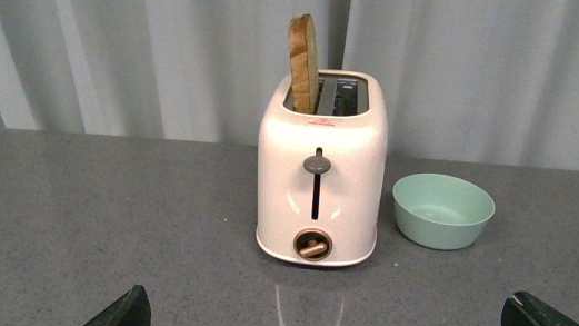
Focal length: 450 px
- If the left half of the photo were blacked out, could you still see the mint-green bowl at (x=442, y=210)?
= yes
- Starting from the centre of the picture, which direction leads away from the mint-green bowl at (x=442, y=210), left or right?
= left
